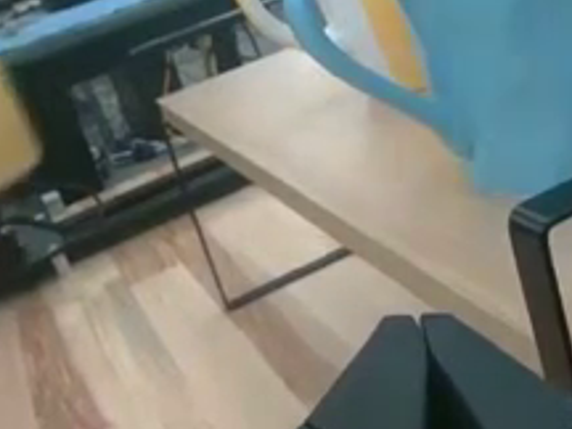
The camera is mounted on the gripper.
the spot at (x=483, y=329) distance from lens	0.199 m
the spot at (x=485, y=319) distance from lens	0.196 m
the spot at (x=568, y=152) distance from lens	0.220 m
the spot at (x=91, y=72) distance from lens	1.091 m
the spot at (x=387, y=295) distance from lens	0.525 m
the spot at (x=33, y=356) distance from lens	0.608 m
